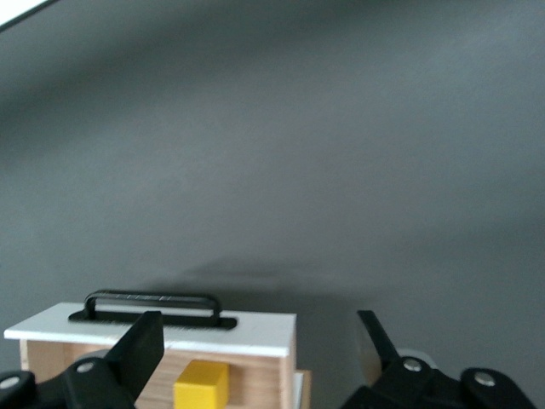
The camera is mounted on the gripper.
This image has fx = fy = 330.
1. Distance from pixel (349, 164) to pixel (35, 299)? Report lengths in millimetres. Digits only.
575
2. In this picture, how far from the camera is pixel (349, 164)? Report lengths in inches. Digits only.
18.4
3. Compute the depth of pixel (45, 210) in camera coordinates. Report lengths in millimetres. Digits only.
539
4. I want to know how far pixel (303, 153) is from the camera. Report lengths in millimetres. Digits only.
472
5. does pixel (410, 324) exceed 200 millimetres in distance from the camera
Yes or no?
yes
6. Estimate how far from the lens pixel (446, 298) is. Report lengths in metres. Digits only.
0.476
